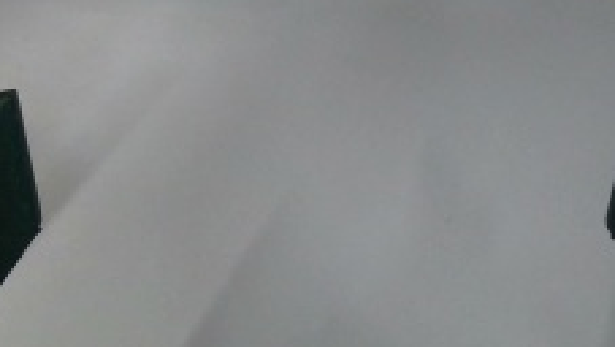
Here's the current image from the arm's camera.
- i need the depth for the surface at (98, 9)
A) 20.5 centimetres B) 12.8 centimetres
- A
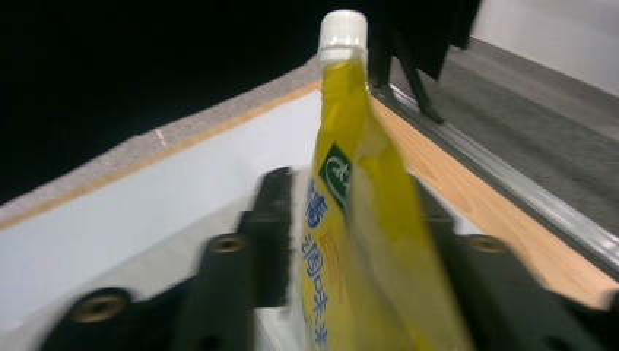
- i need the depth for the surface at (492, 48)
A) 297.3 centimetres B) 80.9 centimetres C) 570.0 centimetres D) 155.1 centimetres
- D
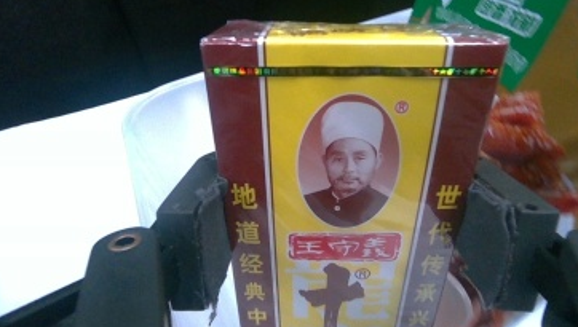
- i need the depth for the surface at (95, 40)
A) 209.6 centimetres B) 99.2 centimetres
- B
